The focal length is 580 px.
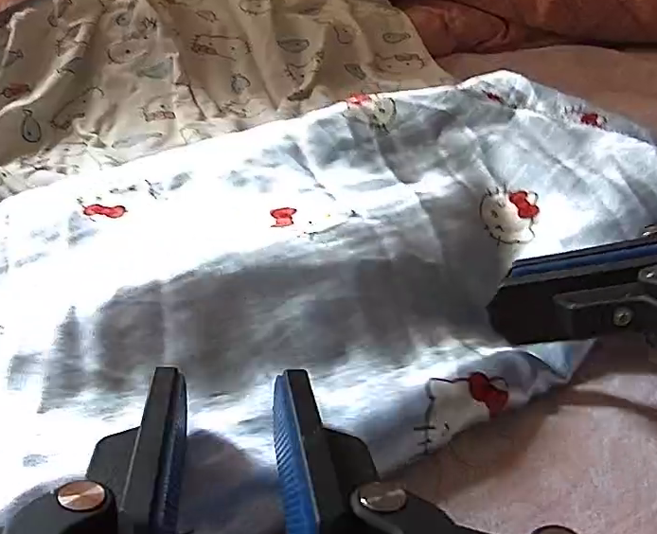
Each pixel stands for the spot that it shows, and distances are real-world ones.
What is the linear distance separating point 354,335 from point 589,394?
7.2cm

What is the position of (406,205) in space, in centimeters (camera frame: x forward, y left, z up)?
(19.0, -2.6, 2.0)

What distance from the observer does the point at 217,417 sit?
0.412 feet

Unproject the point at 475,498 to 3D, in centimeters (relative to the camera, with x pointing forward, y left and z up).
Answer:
(12.8, -3.7, -5.4)

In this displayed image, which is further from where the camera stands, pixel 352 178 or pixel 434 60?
pixel 434 60

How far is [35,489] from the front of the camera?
4.02 inches

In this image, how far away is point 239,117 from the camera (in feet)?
1.302

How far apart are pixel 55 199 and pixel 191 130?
184 millimetres

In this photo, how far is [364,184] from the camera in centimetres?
20.7

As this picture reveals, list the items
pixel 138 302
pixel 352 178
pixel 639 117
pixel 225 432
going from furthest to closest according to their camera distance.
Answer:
pixel 639 117 → pixel 352 178 → pixel 138 302 → pixel 225 432

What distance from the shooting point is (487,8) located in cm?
58.6

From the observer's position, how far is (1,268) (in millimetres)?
167

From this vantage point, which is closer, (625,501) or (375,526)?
(375,526)

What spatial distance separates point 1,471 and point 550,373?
142mm

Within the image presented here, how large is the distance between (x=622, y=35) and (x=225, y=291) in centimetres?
62.4

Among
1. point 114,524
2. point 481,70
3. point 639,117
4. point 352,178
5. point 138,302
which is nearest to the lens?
point 114,524

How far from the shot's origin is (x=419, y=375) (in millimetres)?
141

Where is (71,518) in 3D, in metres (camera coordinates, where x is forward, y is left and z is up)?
(0.069, 0.034, -0.035)

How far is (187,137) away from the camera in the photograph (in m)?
0.356

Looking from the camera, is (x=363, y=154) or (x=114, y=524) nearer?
(x=114, y=524)

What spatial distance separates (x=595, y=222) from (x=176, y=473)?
0.539 feet

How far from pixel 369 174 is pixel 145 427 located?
0.142 metres

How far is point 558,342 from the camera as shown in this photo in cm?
14.7
